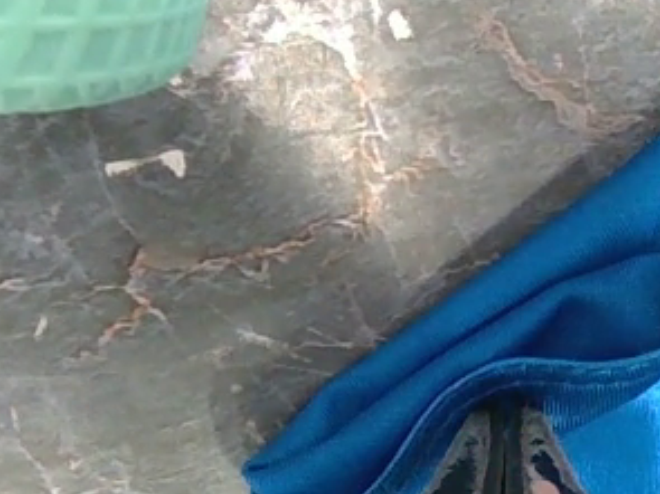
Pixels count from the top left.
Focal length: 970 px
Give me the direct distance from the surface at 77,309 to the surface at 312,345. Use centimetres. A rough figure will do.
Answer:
approx. 3 cm
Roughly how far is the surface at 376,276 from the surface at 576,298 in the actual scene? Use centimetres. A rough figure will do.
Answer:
approx. 3 cm
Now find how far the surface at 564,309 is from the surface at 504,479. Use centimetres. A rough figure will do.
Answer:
approx. 4 cm
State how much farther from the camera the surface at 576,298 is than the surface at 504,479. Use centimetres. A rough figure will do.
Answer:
approx. 3 cm
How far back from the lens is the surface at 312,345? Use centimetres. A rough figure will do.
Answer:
approx. 14 cm
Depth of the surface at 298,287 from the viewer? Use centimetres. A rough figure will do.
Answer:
approx. 13 cm
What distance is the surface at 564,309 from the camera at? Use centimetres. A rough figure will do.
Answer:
approx. 14 cm
